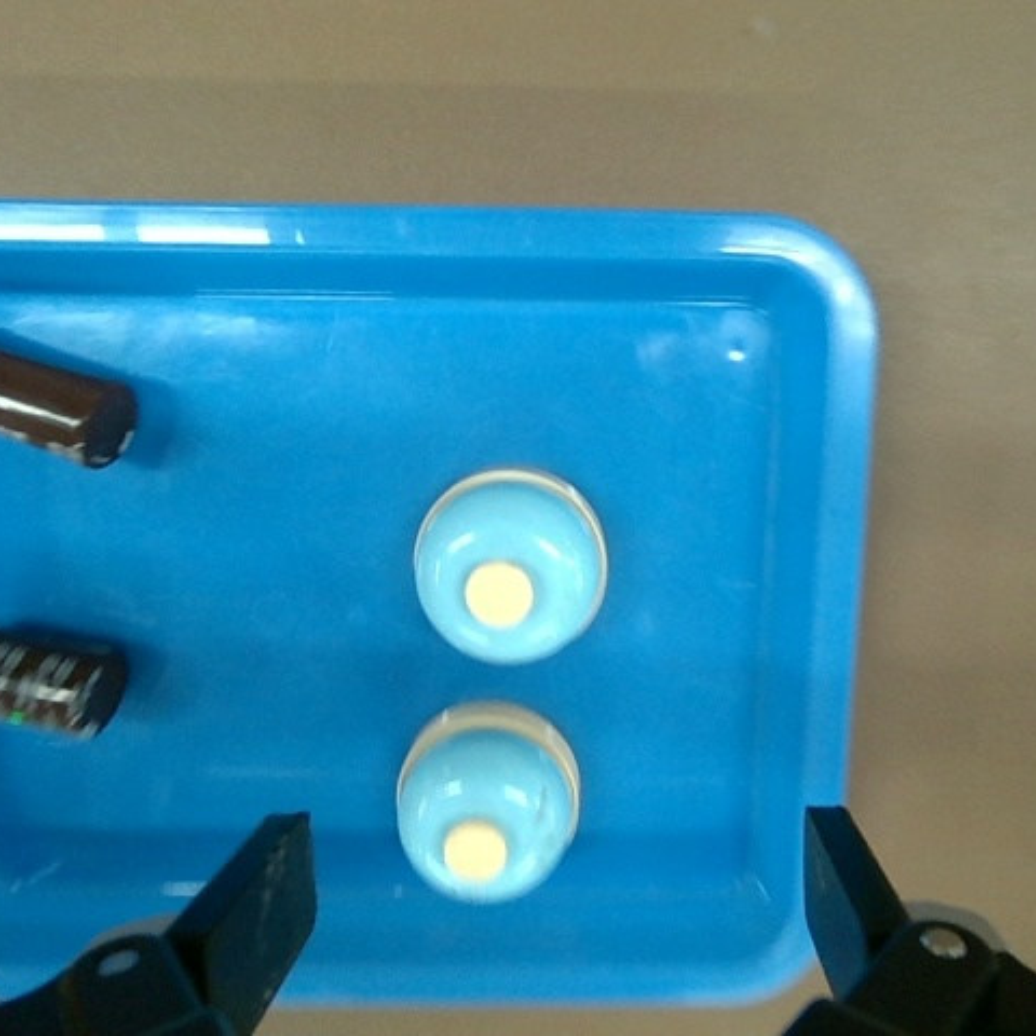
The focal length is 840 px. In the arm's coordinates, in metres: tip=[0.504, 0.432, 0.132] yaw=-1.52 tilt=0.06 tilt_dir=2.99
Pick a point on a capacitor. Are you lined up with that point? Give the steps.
Capacitor: at (74, 415)
Where the gripper would land: (583, 627)
Gap right in the image ≈ -0.148 m
Gap up in the image ≈ 0.078 m
Image right, in the arm's axes = (cos(yaw), sin(yaw)) = (cos(-1.52), sin(-1.52)) = (0.051, -0.999)
Image up, in the arm's axes = (-sin(yaw), cos(yaw)) = (0.999, 0.051)
Move = gap right × image right + gap up × image up = -0.148 × (0.051, -0.999) + 0.078 × (0.999, 0.051) = (0.070, 0.152) m
Target = tip + move = (0.504, 0.432) + (0.070, 0.152) = (0.574, 0.584) m
Distance to move = √(0.070² + 0.152²) = 0.167 m
Lined up (within 0.02 m)? 0.167 ≥ 0.02, so no
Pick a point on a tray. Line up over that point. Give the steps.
Tray: at (329, 365)
Where the gripper would land: (583, 627)
Gap right in the image ≈ -0.082 m
Gap up in the image ≈ 0.091 m
Image right, in the arm's axes = (cos(yaw), sin(yaw)) = (cos(-1.52), sin(-1.52)) = (0.051, -0.999)
Image up, in the arm's axes = (-sin(yaw), cos(yaw)) = (0.999, 0.051)
Move = gap right × image right + gap up × image up = -0.082 × (0.051, -0.999) + 0.091 × (0.999, 0.051) = (0.087, 0.087) m
Target = tip + move = (0.504, 0.432) + (0.087, 0.087) = (0.591, 0.519) m
Distance to move = √(0.087² + 0.087²) = 0.123 m
Lined up to begin with (within 0.02 m)? 0.123 ≥ 0.02, so no
